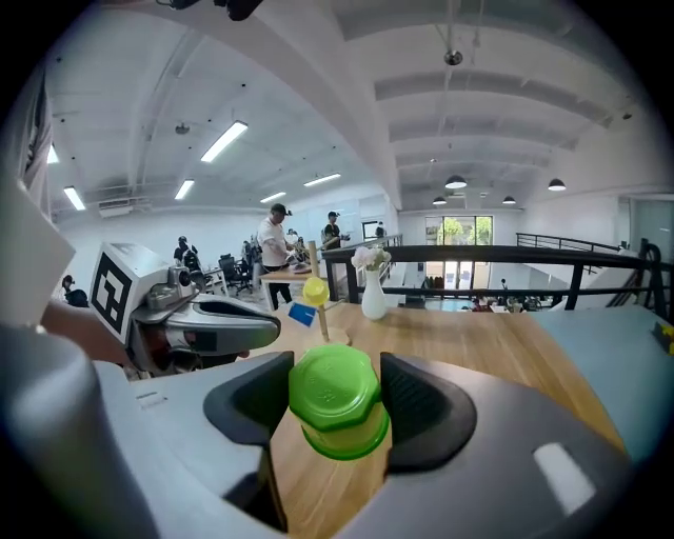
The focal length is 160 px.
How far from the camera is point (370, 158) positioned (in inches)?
76.33

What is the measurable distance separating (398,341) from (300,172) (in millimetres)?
6232

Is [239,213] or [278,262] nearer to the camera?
[278,262]

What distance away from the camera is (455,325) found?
0.50m

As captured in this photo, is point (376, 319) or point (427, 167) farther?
point (427, 167)

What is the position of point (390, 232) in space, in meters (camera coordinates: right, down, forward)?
(1.866, -1.442, 5.313)

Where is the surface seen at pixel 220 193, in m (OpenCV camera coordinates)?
(-4.177, -2.890, 4.626)

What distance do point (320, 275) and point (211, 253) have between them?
17.276 feet

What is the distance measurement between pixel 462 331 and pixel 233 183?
7.15 m

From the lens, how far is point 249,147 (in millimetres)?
3111

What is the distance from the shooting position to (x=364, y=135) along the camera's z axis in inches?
54.87

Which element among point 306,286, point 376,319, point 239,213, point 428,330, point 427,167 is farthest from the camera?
point 239,213

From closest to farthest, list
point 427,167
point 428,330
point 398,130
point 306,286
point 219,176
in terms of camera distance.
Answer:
point 306,286, point 428,330, point 398,130, point 219,176, point 427,167

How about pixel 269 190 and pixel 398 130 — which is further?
pixel 269 190

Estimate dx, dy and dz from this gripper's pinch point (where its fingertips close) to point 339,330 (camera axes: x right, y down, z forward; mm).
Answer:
(18, 158, 465)

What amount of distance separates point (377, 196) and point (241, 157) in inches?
175.48

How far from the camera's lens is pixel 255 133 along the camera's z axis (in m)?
2.63

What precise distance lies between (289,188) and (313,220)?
1.73 m

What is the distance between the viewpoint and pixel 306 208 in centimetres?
583.0

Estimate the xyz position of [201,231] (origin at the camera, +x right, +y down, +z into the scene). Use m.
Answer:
(-4.553, -1.428, 4.329)

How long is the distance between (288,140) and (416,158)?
3914mm

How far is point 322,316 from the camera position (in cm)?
49.7

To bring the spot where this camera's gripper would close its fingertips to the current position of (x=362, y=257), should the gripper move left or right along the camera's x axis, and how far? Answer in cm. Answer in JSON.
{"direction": "right", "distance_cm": 10.6}

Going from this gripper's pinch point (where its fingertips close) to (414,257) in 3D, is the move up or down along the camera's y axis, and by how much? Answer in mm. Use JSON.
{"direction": "up", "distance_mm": 134}

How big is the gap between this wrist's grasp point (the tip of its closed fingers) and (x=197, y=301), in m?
0.15

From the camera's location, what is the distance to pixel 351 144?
154.3 cm

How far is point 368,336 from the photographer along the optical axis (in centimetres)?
53.4
